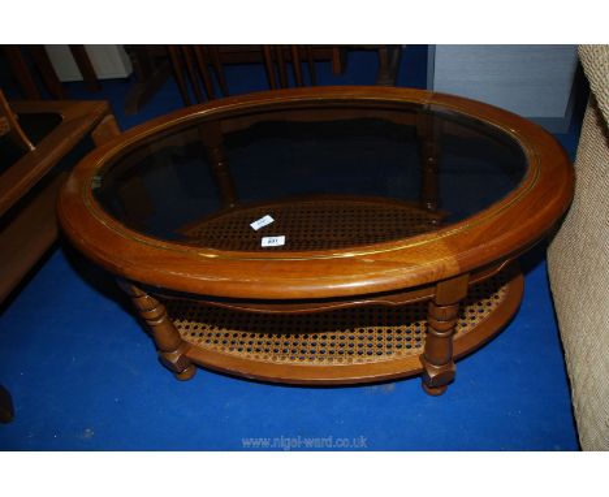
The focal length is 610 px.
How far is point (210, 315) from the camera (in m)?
1.495
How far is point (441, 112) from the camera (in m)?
1.531
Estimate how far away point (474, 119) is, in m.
1.453
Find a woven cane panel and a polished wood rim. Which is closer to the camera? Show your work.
Woven cane panel: pixel (325, 329), depth ≈ 142.2 cm
Polished wood rim: pixel (324, 263), depth ≈ 106.9 cm
Depths: 106.9 < 142.2
Answer: polished wood rim
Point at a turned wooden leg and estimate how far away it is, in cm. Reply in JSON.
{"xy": [441, 335], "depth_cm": 120.0}
